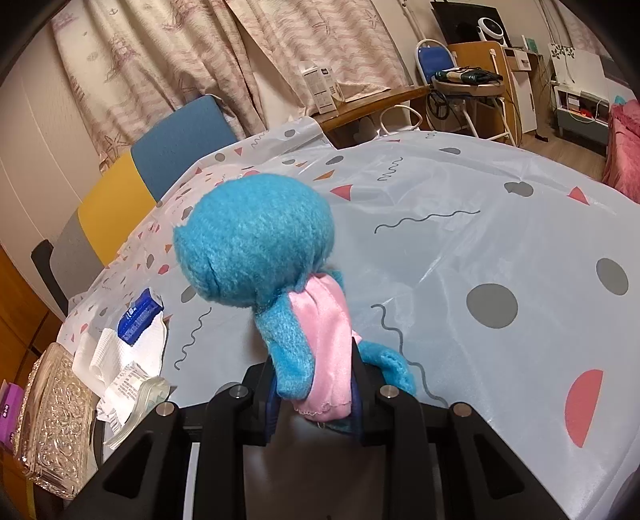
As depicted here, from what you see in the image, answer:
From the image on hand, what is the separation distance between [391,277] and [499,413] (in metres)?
0.108

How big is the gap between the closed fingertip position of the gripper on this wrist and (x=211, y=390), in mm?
90

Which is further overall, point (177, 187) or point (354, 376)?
point (177, 187)

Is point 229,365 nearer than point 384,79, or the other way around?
point 229,365

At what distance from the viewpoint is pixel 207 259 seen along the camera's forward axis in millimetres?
81

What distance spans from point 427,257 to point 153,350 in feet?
0.917

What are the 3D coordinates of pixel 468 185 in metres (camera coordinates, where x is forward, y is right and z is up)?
(0.189, 0.147, 0.090)

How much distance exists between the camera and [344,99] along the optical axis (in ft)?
2.693

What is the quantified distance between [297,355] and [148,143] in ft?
3.403

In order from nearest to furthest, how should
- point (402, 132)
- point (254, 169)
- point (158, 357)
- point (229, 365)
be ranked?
point (229, 365)
point (158, 357)
point (402, 132)
point (254, 169)

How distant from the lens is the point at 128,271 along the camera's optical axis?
552 millimetres

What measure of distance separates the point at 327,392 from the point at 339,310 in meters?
0.034

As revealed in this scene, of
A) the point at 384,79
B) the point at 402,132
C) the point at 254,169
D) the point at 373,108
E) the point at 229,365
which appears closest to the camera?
the point at 229,365

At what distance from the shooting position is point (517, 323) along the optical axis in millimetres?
95

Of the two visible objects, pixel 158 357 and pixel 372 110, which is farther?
pixel 372 110

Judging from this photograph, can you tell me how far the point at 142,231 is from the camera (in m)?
0.691

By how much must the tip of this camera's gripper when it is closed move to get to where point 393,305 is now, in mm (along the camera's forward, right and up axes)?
(12, 46, 21)

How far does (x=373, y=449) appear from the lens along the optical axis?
0.089 meters

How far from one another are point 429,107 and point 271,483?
164.8cm

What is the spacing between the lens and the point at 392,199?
0.219 metres

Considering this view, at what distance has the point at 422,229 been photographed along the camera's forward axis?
0.175 meters

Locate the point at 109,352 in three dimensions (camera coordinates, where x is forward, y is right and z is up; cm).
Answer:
(21.5, -25.3, -9.0)

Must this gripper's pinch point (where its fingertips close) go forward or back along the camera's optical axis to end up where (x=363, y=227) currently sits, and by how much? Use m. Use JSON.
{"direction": "forward", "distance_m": 0.080}

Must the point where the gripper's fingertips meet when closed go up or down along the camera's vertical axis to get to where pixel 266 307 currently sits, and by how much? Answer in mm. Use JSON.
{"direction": "up", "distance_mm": 25}

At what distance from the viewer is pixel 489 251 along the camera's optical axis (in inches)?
5.23

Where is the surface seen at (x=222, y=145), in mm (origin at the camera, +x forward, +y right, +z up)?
(765, -341, 496)

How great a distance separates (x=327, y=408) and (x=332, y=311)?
38 mm
